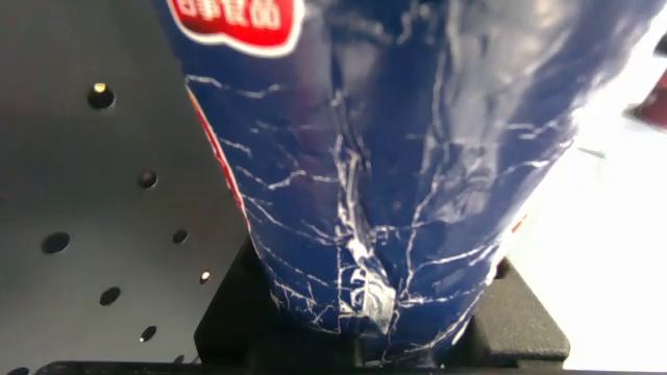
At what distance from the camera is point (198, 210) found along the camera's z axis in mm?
109

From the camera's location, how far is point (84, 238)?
0.081m

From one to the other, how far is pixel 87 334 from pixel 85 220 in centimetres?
3.4

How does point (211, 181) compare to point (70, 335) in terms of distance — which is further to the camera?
point (211, 181)

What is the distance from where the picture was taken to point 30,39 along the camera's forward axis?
0.063 m

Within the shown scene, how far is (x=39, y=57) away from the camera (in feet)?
0.210

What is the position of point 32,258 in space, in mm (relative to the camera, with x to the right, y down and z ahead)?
(-65, 15, 73)

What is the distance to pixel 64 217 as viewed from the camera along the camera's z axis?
75 millimetres

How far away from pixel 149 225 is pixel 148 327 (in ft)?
0.122

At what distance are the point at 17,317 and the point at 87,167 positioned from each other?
36mm

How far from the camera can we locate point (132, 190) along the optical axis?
0.087 m

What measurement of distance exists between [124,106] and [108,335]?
0.215 ft

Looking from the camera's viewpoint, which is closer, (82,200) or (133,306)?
(82,200)

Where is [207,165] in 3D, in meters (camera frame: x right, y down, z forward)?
(-0.039, -0.008, 0.106)

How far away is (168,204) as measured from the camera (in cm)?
9.8

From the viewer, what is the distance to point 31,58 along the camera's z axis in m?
0.063

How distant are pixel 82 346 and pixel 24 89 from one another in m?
0.067

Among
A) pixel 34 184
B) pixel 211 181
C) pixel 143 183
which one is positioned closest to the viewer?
pixel 34 184

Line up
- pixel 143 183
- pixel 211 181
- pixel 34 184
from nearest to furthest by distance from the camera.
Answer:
pixel 34 184, pixel 143 183, pixel 211 181

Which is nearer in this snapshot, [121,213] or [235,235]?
[121,213]

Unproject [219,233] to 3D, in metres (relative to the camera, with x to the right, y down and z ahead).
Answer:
(-0.041, 0.015, 0.122)

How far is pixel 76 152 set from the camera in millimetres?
73

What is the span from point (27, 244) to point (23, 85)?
33mm
